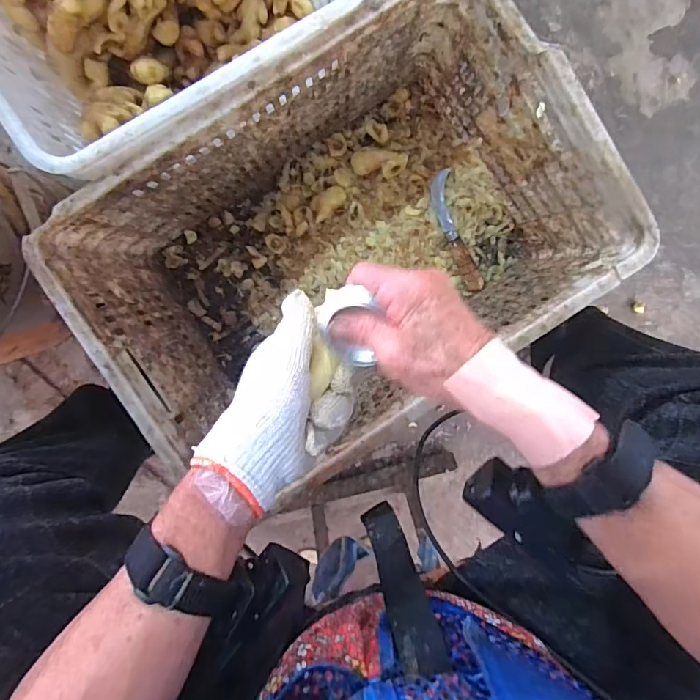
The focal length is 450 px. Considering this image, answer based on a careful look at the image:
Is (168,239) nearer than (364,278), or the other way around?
(364,278)

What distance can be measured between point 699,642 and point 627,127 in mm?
700

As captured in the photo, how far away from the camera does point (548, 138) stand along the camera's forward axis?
462 millimetres

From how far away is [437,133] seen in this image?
2.080ft

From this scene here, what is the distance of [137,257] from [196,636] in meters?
0.467

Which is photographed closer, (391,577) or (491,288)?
(391,577)

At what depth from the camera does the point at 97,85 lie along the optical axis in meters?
0.520

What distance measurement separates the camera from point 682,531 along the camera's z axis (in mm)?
248

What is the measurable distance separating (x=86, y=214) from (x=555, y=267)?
1.737 ft

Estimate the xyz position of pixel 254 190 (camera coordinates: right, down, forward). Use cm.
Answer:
(-14.4, -24.6, 65.1)

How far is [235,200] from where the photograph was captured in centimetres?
64.4

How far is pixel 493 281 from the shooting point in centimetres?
66.8

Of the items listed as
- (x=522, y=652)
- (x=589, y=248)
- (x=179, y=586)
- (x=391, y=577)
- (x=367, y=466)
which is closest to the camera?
(x=179, y=586)

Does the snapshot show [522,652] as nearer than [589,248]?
Yes

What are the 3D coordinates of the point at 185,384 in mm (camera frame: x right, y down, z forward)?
(-189, 33, 529)

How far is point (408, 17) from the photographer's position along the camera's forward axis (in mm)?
420

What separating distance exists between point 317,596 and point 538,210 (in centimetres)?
54.4

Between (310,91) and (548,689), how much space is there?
0.511 metres

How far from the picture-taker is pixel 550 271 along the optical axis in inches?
21.72

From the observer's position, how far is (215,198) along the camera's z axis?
0.587 metres

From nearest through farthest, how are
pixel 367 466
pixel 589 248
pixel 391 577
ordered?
pixel 391 577 < pixel 589 248 < pixel 367 466

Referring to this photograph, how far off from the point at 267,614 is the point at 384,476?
1.410 feet

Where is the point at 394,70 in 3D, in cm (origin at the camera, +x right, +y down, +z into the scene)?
(5.9, -37.1, 54.3)
